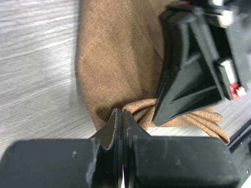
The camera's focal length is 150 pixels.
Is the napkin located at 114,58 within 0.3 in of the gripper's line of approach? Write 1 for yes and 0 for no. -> 0
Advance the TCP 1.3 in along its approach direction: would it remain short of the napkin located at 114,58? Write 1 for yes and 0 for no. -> 1
